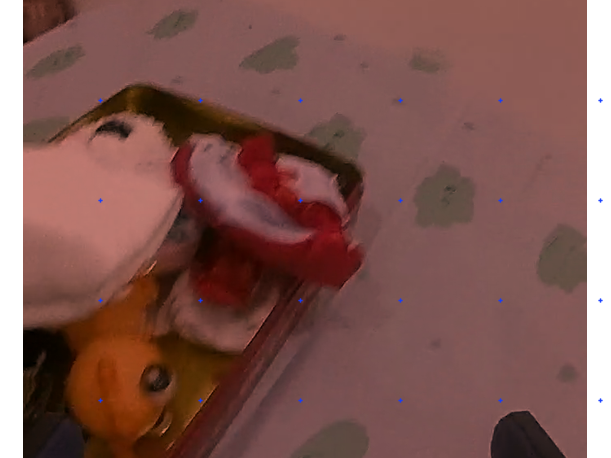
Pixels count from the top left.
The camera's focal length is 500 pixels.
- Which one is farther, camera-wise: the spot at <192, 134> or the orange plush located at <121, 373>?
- The spot at <192, 134>.
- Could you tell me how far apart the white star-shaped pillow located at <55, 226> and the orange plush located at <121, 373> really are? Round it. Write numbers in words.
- Six centimetres.
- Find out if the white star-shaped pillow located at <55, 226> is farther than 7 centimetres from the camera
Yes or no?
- Yes.
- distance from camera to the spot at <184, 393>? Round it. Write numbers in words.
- Twenty-four centimetres.
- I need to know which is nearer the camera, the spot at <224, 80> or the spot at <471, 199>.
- The spot at <471, 199>.
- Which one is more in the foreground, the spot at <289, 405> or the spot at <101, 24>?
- The spot at <289, 405>.
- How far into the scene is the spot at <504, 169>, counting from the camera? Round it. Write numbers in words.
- Thirty-eight centimetres.
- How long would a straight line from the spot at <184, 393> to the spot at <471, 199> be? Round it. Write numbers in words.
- Twenty-four centimetres.
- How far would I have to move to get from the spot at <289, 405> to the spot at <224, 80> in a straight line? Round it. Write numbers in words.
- Twenty-nine centimetres.
